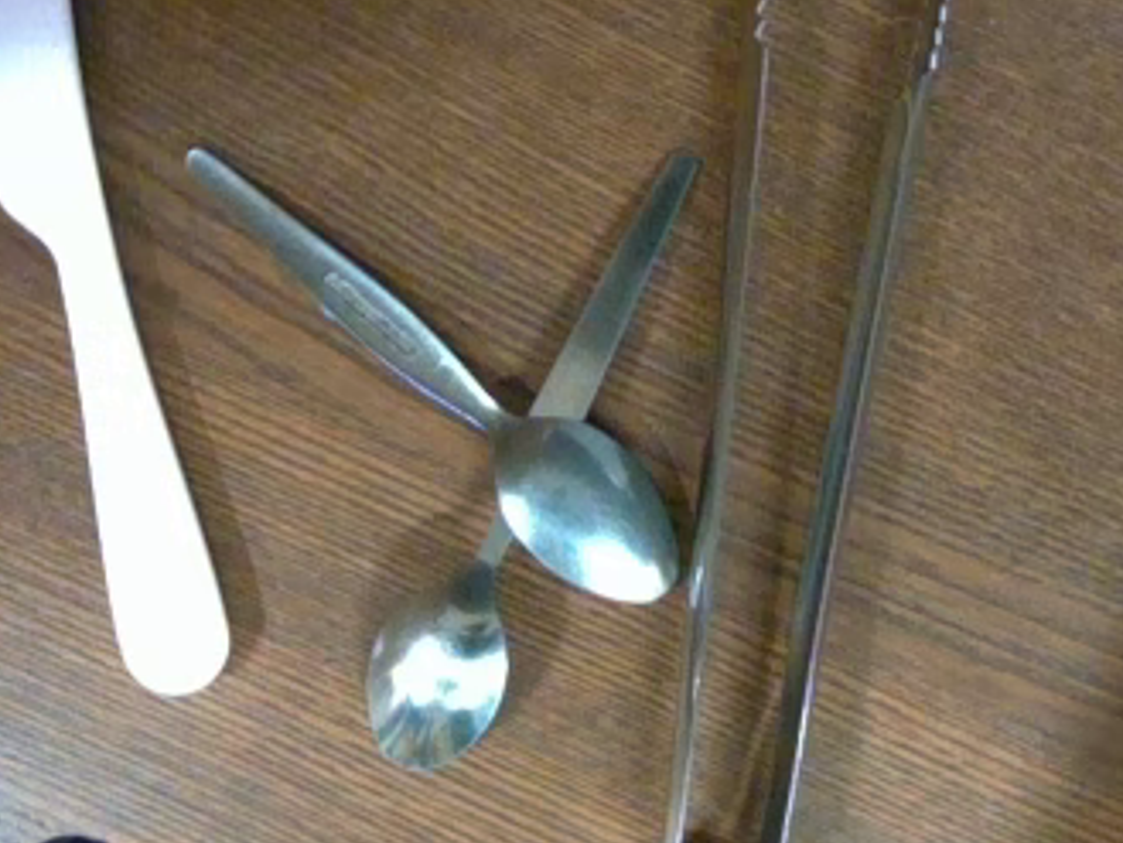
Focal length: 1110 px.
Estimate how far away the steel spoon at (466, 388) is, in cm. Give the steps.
True size ≈ 10.7 cm
Edges: (300, 222), (667, 589)
Apparent size = √((667 - 300)² + (589 - 222)²) = 519 px
Depth = focal length · true size / apparent size = 1110 · 10.7 / 519 = 22.9 cm
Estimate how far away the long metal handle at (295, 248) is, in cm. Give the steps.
True size ≈ 8.5 cm
Edges: (188, 156), (495, 421)
Apparent size = √((495 - 188)² + (421 - 156)²) = 406 px
Depth = focal length · true size / apparent size = 1110 · 8.5 / 406 = 23.2 cm
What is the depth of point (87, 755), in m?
0.226
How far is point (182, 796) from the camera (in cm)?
22.7
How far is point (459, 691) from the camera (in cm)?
22.6
